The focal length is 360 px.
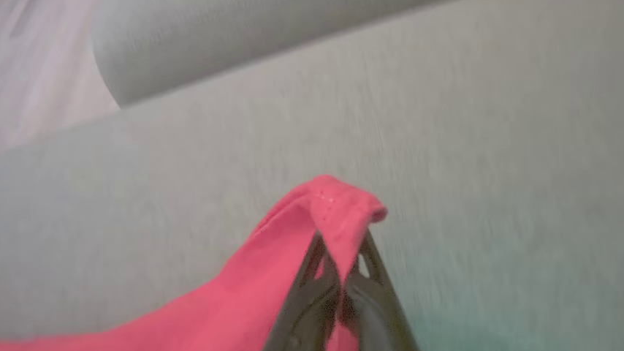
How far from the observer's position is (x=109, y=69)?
0.475 metres

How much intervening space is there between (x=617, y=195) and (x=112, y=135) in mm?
304

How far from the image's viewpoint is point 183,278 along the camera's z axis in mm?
179

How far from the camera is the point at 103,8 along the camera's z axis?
0.466 meters

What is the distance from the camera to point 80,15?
4.392 feet

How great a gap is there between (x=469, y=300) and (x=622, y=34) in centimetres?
16.0

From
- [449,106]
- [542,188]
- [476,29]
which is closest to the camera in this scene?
[542,188]

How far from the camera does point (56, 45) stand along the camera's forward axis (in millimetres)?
1292

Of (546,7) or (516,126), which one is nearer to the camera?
(516,126)

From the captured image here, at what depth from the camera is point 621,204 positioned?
13.1 centimetres

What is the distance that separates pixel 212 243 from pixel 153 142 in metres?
0.102

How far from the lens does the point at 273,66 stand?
0.252m

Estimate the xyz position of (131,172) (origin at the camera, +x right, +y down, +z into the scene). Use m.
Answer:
(-0.116, -0.001, 0.239)

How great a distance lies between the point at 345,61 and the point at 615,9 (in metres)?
0.149

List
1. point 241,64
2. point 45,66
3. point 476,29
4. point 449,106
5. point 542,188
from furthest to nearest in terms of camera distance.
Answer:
1. point 45,66
2. point 241,64
3. point 476,29
4. point 449,106
5. point 542,188

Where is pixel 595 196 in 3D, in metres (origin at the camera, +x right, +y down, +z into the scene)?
(0.114, 0.008, 0.136)

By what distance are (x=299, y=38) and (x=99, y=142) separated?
0.243 metres

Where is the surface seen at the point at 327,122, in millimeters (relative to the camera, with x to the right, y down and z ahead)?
(9, -29, 204)

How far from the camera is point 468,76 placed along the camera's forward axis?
189 mm

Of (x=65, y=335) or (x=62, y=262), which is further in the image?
(x=62, y=262)

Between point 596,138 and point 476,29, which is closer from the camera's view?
point 596,138

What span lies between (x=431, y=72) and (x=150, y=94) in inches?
15.72

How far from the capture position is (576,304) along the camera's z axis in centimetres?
11.9
